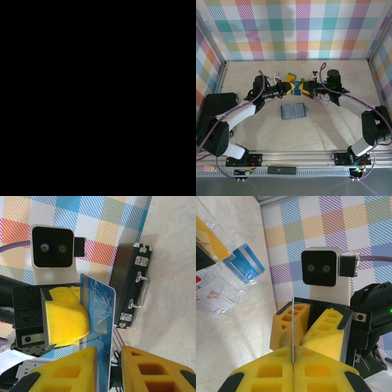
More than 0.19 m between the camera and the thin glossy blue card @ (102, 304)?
no
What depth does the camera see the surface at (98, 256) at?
0.698 m
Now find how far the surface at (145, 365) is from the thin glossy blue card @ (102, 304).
0.038 m
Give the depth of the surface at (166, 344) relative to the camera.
0.376 m
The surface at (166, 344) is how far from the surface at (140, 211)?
0.550 m
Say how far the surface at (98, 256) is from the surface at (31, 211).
0.305 m
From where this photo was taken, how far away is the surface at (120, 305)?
0.541 m
